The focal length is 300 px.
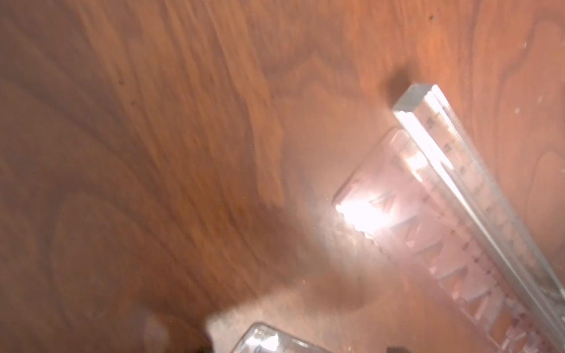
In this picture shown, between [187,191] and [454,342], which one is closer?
[187,191]

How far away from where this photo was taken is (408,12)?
0.266 feet

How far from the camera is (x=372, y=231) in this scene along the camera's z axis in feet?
0.32

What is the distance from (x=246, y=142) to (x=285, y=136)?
0.035 ft

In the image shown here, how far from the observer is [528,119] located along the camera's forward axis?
3.96 inches

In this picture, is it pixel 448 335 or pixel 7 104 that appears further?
pixel 448 335

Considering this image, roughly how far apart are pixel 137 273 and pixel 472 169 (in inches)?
4.34

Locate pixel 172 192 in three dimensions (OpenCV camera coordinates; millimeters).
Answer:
(-28, 4, 80)

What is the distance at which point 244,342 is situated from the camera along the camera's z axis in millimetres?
99

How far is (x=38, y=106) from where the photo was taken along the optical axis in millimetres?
69

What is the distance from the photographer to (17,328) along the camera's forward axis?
3.19 inches

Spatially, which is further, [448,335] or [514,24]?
[448,335]

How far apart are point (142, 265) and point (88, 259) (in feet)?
0.04

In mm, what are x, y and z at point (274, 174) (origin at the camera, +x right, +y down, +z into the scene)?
(-2, 0, 85)

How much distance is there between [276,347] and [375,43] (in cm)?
9.6

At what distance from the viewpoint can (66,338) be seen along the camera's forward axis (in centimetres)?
8.5

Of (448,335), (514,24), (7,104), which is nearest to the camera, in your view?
(7,104)

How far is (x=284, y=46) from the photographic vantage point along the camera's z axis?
0.251ft

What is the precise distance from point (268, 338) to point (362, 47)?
0.09 m

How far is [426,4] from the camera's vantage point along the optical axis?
0.267ft

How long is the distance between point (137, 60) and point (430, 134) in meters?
0.08

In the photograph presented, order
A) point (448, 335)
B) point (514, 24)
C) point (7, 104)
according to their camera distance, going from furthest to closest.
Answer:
point (448, 335), point (514, 24), point (7, 104)

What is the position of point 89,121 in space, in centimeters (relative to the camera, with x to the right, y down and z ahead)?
(-4.3, -1.2, 7.2)
